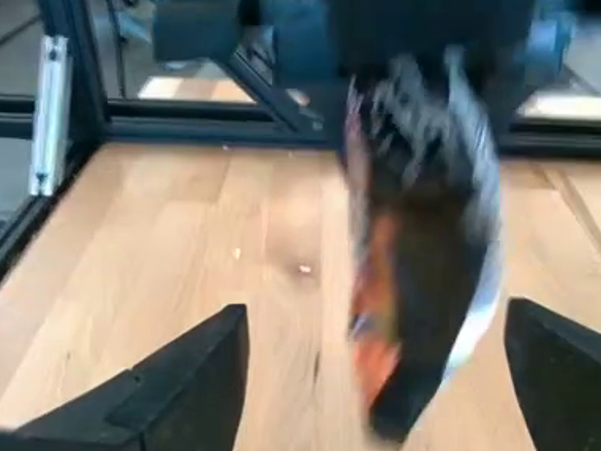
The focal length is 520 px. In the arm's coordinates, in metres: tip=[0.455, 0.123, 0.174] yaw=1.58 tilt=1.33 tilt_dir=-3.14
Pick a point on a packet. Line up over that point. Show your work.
Packet: at (426, 231)
Where the gripper would land: below the image
Error right in the image ~ 0.018 m
Error up in the image ~ 0.045 m
Image right, in the arm's axes = (cos(yaw), sin(yaw)) = (cos(1.58), sin(1.58)) = (-0.009, 1.000)
Image up, in the arm's axes = (-sin(yaw), cos(yaw)) = (-1.000, -0.009)
Move = error right * image right + error up * image up = 0.018 * (-0.009, 1.000) + 0.045 * (-1.000, -0.009) = (-0.045, 0.018) m
Target = tip + move = (0.455, 0.123) + (-0.045, 0.018) = (0.410, 0.141) m
Distance to move = sqrt((-0.045)**2 + 0.018**2) = 0.048 m
Lined up before the move (within 0.02 m)? 0.048 >= 0.02, so no
